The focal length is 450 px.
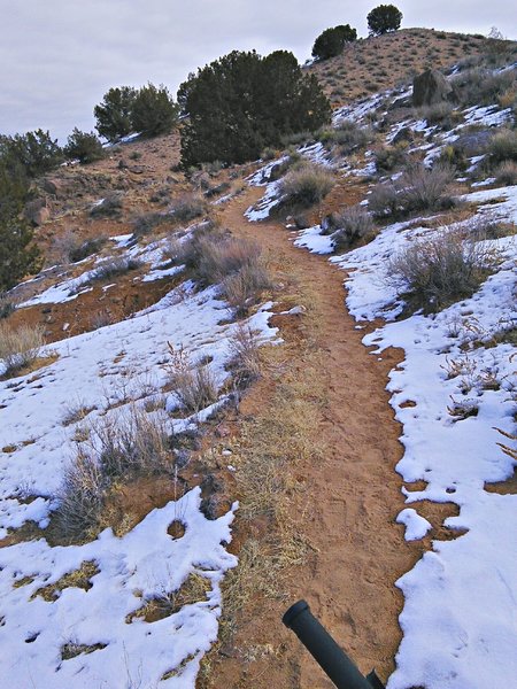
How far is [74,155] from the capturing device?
31.0 m

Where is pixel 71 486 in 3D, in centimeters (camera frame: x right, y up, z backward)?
(-141, -107, -341)

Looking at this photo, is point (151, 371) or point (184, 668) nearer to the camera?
point (184, 668)

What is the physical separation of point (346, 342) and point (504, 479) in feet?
8.63

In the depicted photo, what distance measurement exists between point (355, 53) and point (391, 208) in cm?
3854

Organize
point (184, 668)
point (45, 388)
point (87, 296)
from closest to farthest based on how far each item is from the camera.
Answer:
point (184, 668), point (45, 388), point (87, 296)

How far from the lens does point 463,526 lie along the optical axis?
2633mm

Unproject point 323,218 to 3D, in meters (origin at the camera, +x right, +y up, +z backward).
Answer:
(1.51, 2.92, -10.48)

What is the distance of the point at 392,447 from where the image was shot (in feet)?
11.5

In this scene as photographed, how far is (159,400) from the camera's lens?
15.3 ft

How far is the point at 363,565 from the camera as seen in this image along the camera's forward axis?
259 cm

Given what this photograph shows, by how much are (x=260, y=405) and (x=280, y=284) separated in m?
3.59

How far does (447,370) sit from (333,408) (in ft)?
3.56

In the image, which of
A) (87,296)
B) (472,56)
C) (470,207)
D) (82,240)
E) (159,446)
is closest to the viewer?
(159,446)

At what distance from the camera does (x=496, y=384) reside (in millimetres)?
3627

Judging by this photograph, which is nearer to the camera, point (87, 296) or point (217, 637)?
point (217, 637)

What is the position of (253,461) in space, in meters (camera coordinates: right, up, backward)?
(-0.04, -0.90, -3.49)

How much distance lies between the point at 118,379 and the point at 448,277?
13.8 ft

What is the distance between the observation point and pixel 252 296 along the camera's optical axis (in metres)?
7.22

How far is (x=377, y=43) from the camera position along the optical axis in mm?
40469

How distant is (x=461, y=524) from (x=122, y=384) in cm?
413

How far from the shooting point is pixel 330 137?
62.0 feet

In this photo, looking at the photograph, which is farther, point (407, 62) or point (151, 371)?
point (407, 62)
